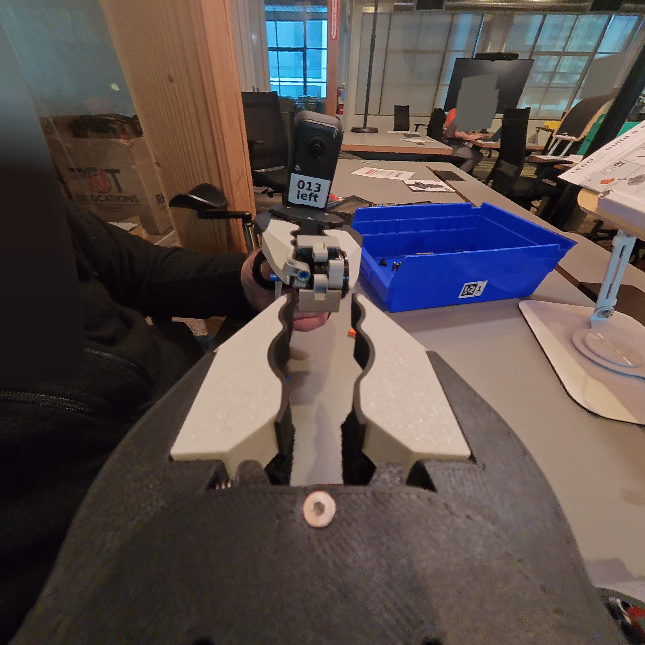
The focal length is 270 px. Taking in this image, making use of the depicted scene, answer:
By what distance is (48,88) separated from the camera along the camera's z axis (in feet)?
7.919

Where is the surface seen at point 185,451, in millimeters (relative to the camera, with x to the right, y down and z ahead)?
(-32, 30, 63)

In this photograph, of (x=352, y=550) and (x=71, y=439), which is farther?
(x=71, y=439)

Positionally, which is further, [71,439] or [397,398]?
[71,439]

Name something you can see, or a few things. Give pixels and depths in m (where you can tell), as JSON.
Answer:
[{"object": "blue bin", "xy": [454, 251]}, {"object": "white stand", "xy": [593, 349], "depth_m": 0.356}, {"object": "open booklet", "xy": [621, 167], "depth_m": 0.356}]

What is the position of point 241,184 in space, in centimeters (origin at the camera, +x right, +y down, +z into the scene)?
(-20.7, -35.1, 68.9)

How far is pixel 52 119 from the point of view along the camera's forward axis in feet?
7.229

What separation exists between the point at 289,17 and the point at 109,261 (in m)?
6.902

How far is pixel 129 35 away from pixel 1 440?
68.7 cm

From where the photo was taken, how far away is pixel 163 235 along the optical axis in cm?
257.5

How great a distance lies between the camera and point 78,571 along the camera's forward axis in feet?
0.148

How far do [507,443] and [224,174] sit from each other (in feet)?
2.342

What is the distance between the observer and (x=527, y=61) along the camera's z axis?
464.2cm

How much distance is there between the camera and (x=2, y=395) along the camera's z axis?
16.6cm

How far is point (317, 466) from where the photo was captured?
9.76 inches

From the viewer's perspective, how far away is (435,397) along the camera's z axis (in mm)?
77

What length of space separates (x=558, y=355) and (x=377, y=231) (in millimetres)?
354

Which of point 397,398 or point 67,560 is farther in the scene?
point 397,398
